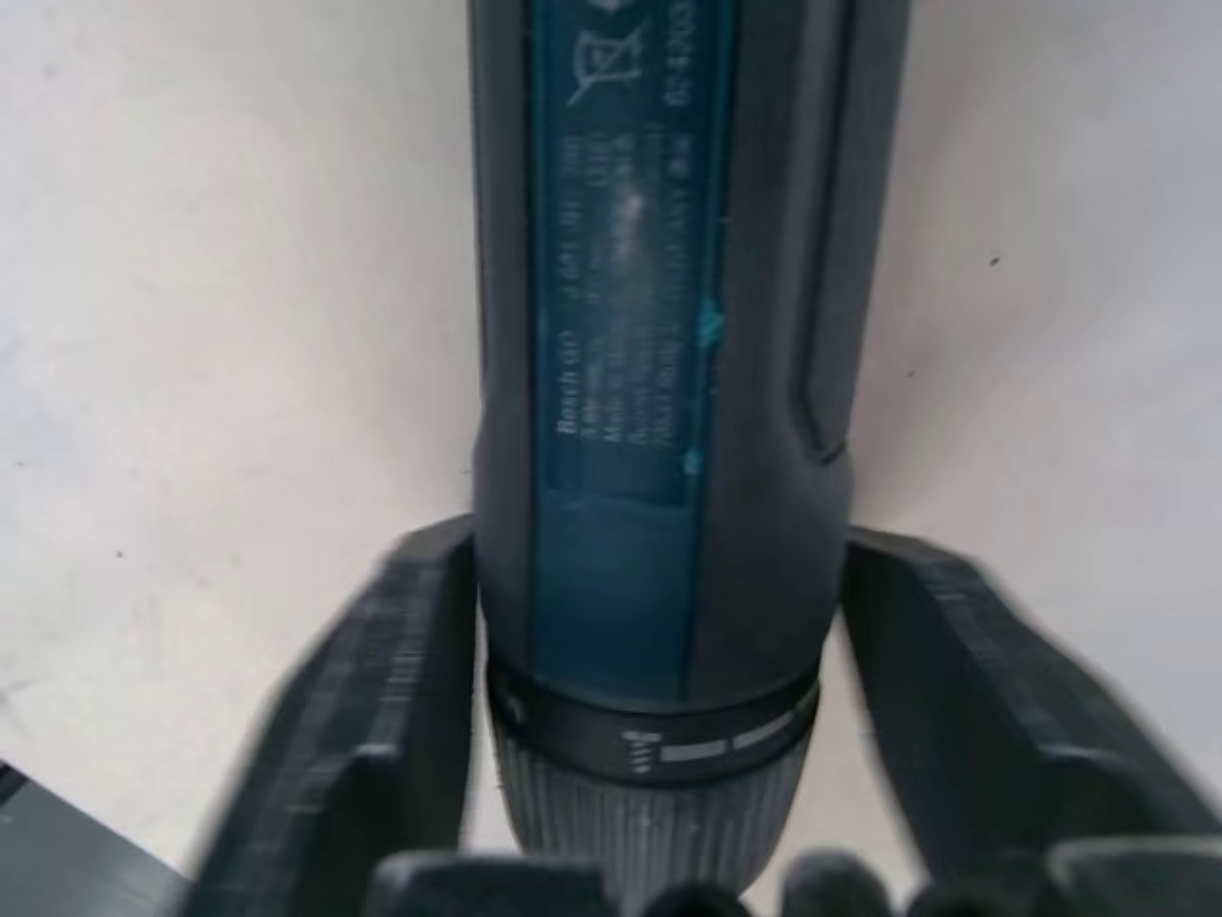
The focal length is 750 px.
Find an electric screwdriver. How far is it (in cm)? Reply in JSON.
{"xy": [680, 153], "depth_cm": 5.4}
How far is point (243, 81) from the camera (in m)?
0.074
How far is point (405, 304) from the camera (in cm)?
8.2
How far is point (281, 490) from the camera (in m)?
0.095
